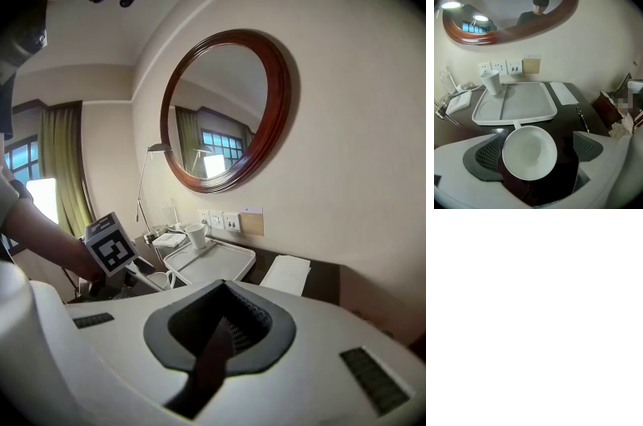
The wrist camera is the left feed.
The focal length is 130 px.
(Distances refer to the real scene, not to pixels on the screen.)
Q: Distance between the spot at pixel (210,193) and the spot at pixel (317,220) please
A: about 46.4 centimetres
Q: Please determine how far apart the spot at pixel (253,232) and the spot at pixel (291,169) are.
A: about 27.9 centimetres
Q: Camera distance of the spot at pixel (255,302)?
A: about 6.8 centimetres
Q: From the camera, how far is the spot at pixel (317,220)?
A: about 30.6 centimetres
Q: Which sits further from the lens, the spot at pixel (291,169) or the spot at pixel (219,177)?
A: the spot at pixel (219,177)
